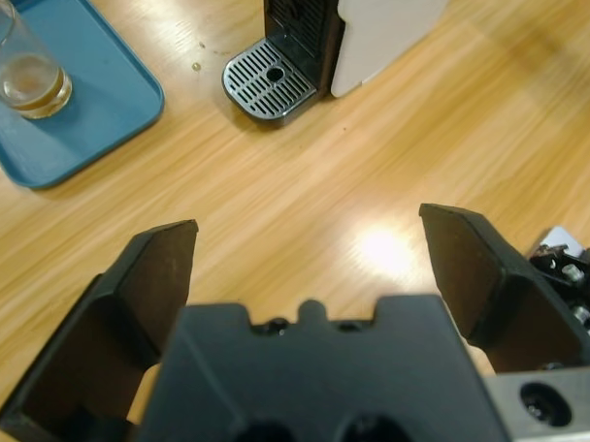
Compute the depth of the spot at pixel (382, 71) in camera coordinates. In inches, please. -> Around 14.1 in.
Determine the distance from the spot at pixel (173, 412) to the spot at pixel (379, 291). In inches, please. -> roughly 10.6 in
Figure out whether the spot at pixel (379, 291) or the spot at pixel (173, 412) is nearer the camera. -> Closer: the spot at pixel (173, 412)
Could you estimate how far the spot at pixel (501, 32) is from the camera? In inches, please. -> Looks like 15.3 in.
